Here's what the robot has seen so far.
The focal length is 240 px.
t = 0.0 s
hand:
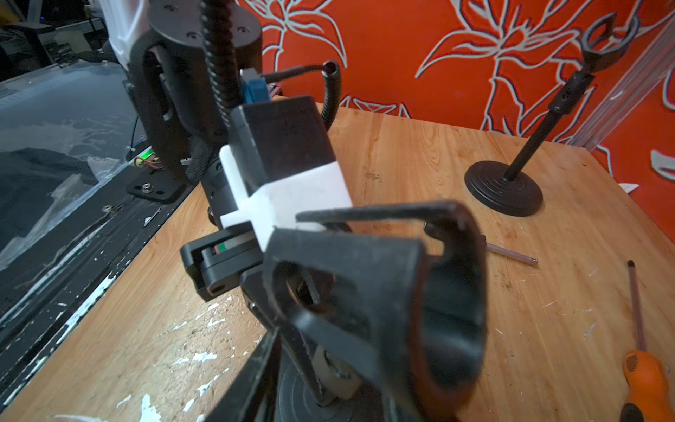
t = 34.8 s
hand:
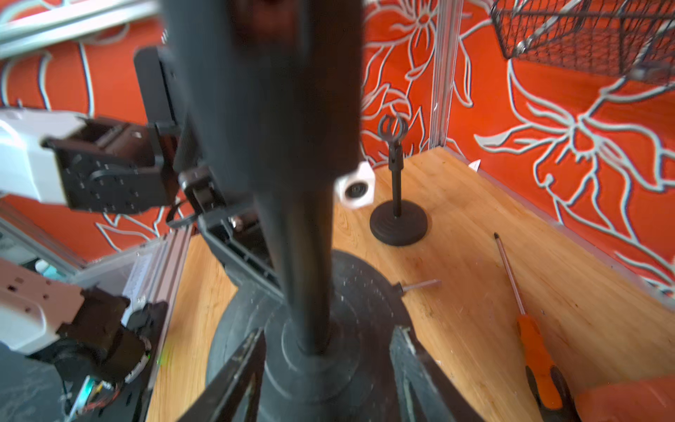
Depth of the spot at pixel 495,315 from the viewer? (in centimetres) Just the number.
33.9
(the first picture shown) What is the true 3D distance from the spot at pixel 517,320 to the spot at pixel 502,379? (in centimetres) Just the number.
6.7
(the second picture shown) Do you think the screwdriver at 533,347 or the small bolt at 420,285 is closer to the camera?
screwdriver
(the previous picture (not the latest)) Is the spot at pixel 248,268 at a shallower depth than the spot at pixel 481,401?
yes
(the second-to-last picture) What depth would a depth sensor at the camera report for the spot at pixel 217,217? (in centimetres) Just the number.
16.7
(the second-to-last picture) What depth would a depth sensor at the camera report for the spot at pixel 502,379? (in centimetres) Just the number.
22.1
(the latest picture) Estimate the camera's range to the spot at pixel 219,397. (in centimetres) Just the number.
6.2
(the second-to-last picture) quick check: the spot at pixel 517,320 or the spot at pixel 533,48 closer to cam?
spot at pixel 517,320
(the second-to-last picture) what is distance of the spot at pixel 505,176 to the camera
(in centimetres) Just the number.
38.9
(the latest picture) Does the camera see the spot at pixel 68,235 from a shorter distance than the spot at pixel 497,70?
no
